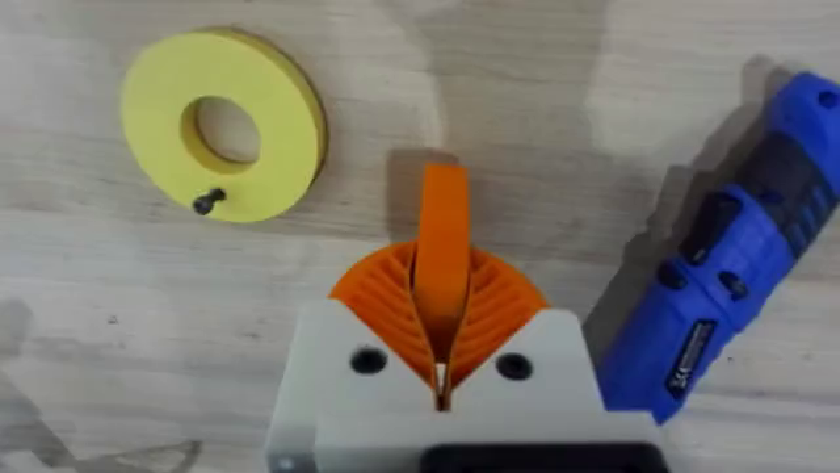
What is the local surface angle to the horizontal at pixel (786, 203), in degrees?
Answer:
11
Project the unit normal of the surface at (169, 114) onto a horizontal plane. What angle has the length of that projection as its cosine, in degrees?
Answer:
89
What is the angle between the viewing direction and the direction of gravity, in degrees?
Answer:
30
